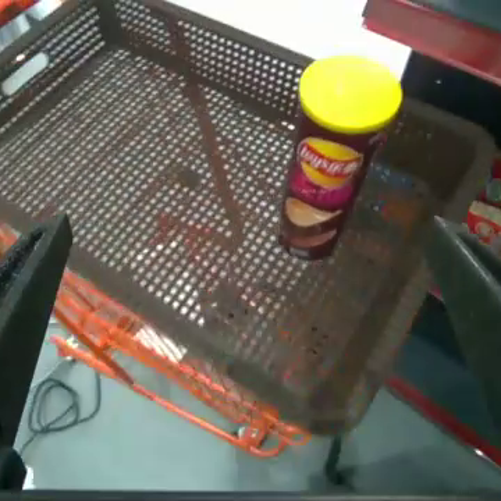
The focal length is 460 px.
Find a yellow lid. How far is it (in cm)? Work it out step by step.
Location: (348, 88)
Endpoints: (299, 94), (401, 94)
Size in pixels = 401 - 299 = 102 px
Real size ≈ 7.1 cm
Depth = focal length · real size / size in pixels = 460 · 7.1 / 102 = 32.0 cm
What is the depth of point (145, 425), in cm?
107.8
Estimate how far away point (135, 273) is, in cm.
50.8
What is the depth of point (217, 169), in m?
0.56
